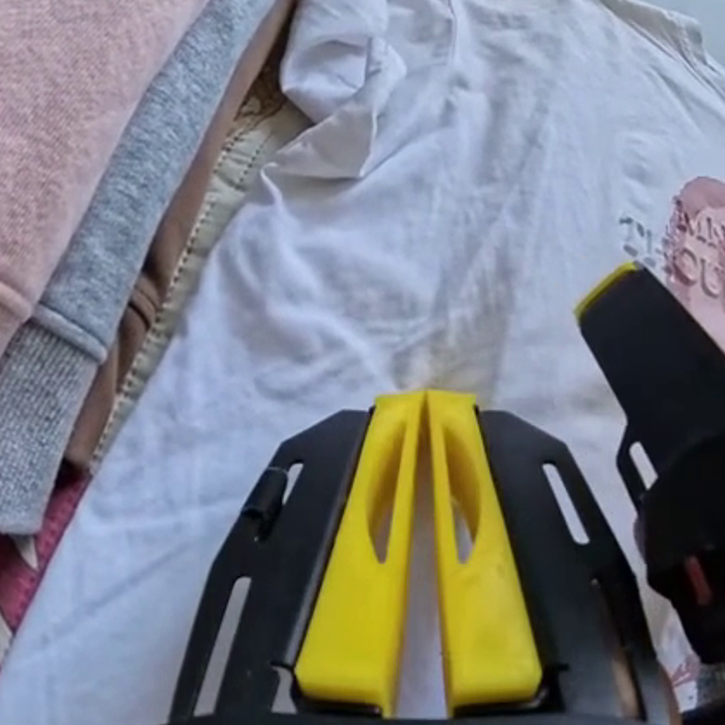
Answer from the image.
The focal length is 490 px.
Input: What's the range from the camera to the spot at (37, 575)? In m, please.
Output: 0.175 metres.
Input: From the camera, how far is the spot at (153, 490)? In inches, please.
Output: 7.6 inches.
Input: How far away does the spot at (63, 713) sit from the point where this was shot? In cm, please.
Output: 14.9 centimetres.
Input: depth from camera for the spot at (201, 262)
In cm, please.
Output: 24.7 centimetres.
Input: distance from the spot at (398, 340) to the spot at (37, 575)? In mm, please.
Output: 199 millimetres.
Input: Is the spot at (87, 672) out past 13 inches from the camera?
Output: No.
